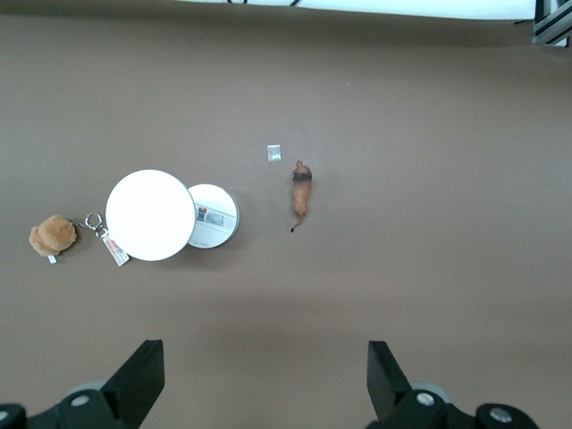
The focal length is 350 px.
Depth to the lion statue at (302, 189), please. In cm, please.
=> approximately 60.9 cm
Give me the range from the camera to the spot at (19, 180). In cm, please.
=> approximately 66.0 cm
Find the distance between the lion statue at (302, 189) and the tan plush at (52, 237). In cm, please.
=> approximately 45.8 cm
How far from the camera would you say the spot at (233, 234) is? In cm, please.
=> approximately 66.6 cm
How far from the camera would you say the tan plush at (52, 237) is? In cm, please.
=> approximately 61.9 cm
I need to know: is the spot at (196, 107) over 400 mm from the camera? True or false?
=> true
